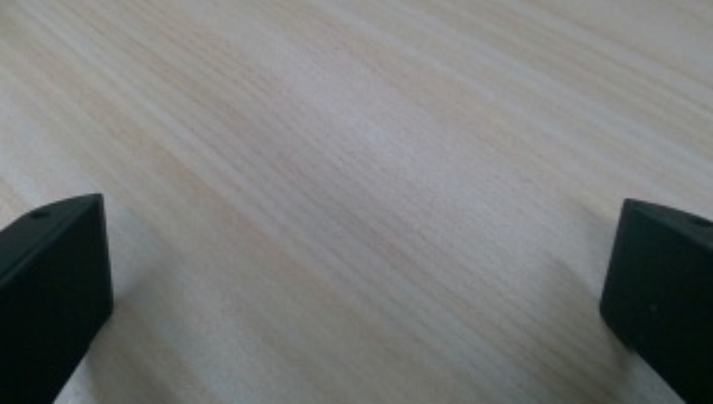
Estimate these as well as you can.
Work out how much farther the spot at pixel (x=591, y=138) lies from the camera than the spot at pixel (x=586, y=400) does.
24 millimetres.
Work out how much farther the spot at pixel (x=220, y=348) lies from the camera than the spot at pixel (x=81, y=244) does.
22 millimetres.
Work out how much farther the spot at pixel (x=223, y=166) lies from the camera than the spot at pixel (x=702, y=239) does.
36 millimetres.
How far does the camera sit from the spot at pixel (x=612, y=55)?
132 millimetres.
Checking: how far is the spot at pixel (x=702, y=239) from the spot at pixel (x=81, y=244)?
85 millimetres.
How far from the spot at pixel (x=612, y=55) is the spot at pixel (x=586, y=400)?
82 millimetres.
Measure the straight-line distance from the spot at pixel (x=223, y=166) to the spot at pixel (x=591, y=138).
83 millimetres.
